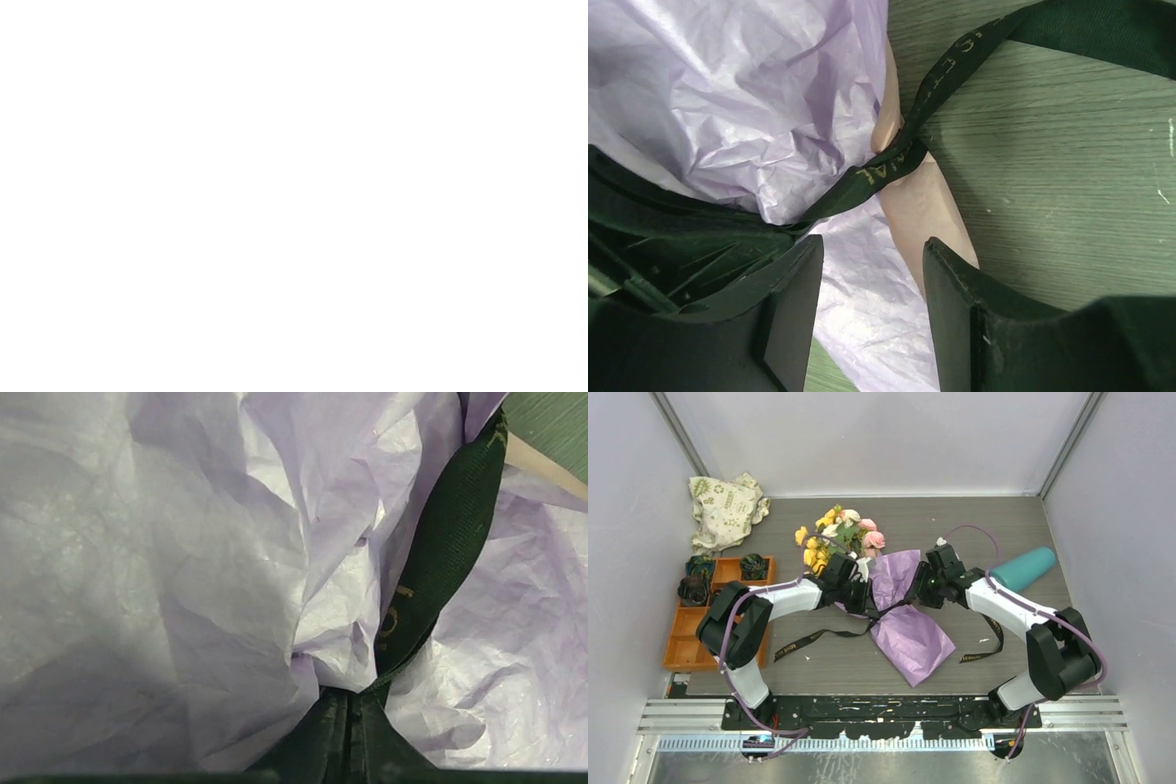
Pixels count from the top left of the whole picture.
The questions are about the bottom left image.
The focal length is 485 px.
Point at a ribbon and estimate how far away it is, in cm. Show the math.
Pixel: (439, 544)
Endpoints: (413, 539), (473, 563)
Apparent span = sqrt((473 - 413)**2 + (563 - 539)**2) = 65 px
Real span ~ 2.1 cm
Depth = focal length * real span / apparent span = 485 * 2.1 / 65 = 15.7 cm
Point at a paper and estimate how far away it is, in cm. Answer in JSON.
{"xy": [103, 567], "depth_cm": 12.2}
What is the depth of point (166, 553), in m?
0.129
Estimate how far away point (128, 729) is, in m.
0.137
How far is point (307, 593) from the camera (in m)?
0.136
